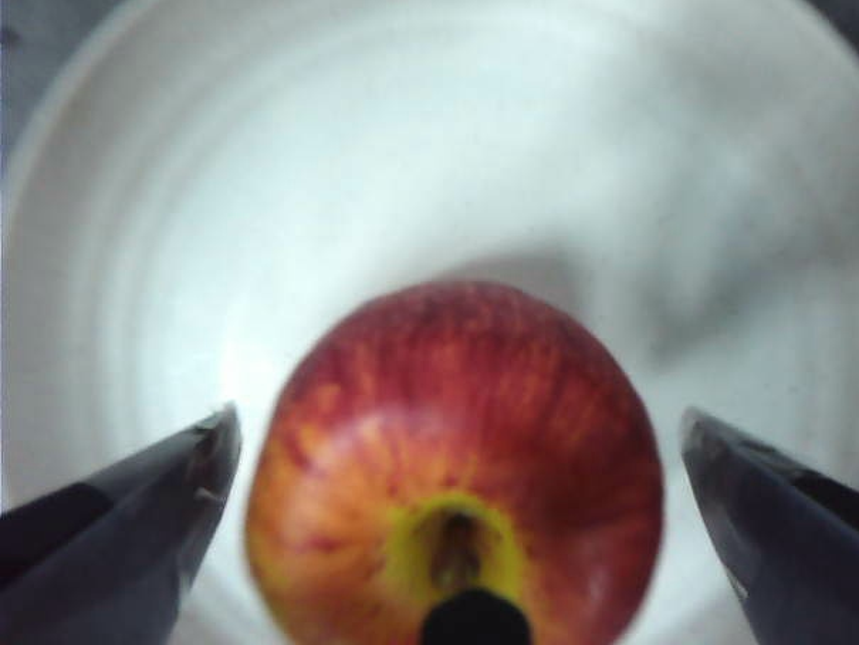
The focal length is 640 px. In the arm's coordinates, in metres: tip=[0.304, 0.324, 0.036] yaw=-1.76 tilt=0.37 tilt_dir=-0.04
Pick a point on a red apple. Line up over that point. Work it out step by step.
Red apple: pixel (457, 461)
Spot straight below the gripper: (465, 426)
Offset right in the image ≈ 0.001 m
Offset up in the image ≈ 0.005 m, ignoring height (the point only appears below the landing spot because of the viewpoint)
Image right, in the arm's axes = (cos(yaw), sin(yaw)) = (cos(-1.76), sin(-1.76)) = (-0.188, -0.982)
Image up, in the arm's axes = (-sin(yaw), cos(yaw)) = (0.982, -0.188)
Move = offset right × image right + offset up × image up = 0.001 × (-0.188, -0.982) + 0.005 × (0.982, -0.188) = (0.005, -0.002) m
New position = tip + move = (0.304, 0.324) + (0.005, -0.002) = (0.309, 0.322) m
Distance to move = √(0.005² + (-0.002)²) = 0.005 m
Lined up to begin with (within 0.02 m)? 0.005 < 0.02, so yes
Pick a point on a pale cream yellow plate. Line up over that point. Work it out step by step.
Pale cream yellow plate: pixel (213, 178)
Spot straight below the gripper: (465, 426)
Offset right in the image ≈ -0.059 m
Offset up in the image ≈ 0.054 m
Image right, in the arm's axes = (cos(yaw), sin(yaw)) = (cos(-1.76), sin(-1.76)) = (-0.188, -0.982)
Image up, in the arm's axes = (-sin(yaw), cos(yaw)) = (0.982, -0.188)
Move = offset right × image right + offset up × image up = -0.059 × (-0.188, -0.982) + 0.054 × (0.982, -0.188) = (0.064, 0.048) m
New position = tip + move = (0.304, 0.324) + (0.064, 0.048) = (0.368, 0.372) m
Distance to move = √(0.064² + 0.048²) = 0.080 m
Lined up to begin with (within 0.02 m)? 0.080 ≥ 0.02, so no
